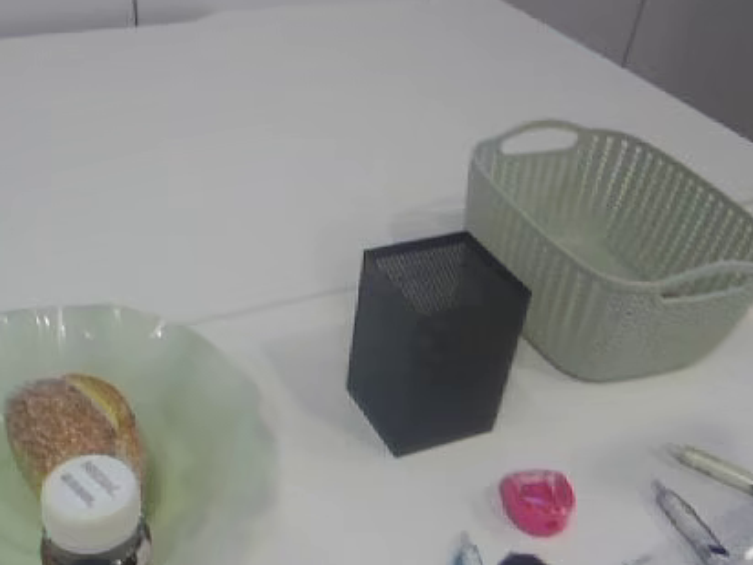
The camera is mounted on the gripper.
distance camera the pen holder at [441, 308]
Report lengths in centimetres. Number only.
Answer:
52.5
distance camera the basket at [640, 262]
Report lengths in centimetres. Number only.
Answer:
70.0
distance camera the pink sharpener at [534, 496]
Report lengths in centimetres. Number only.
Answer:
50.5
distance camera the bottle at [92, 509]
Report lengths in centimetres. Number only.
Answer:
29.2
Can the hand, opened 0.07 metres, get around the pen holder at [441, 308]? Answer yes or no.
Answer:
no
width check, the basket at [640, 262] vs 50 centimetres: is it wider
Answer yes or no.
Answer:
no
